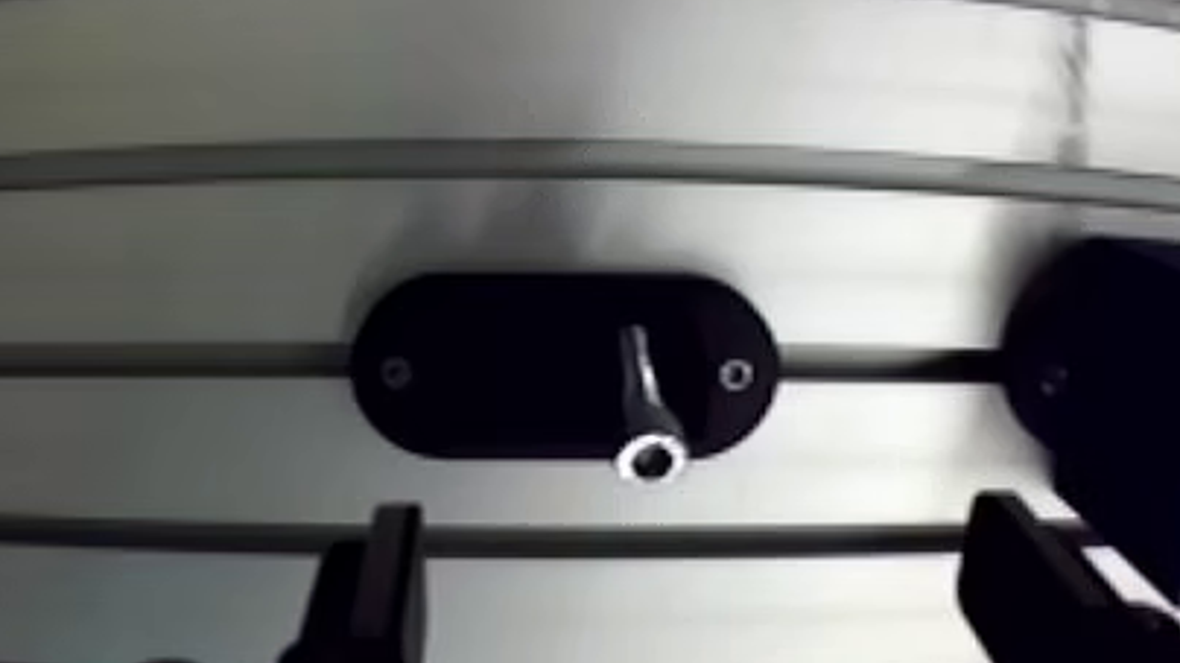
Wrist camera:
[request] What distance is the black oval holder seen at [468, 369] from the camera at?
[reply] 26.1 cm from the camera.
[request] Is the black oval holder seen at [468, 369] more than 6 cm wide, edge to edge? (yes/no)
[reply] No.
